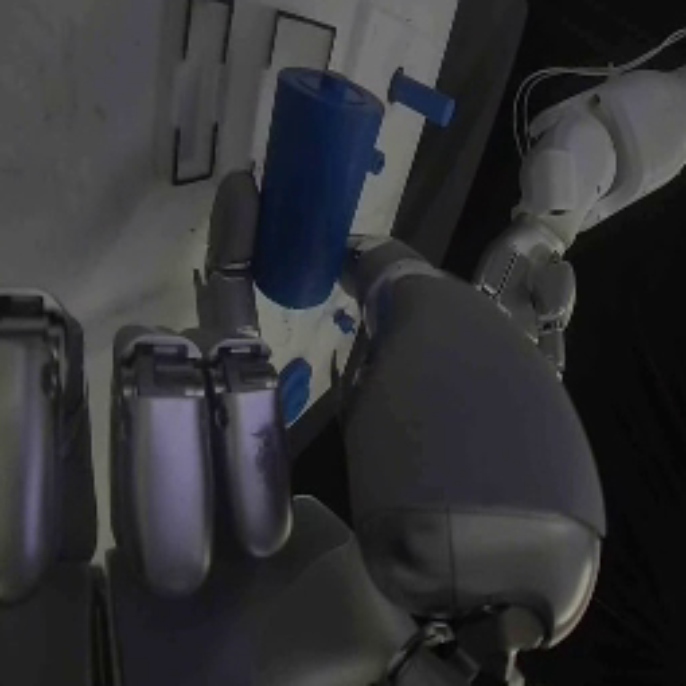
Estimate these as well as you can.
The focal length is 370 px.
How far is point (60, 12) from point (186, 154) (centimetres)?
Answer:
Estimated: 6.0 centimetres.
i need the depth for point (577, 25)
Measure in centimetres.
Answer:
Roughly 81.2 centimetres.
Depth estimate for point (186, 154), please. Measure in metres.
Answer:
Close to 0.115 metres.
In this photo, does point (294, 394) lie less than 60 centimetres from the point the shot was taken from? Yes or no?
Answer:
yes
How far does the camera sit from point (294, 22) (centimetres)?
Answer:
11.4 centimetres, roughly.
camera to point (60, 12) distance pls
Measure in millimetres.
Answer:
It's roughly 61 millimetres from the lens.
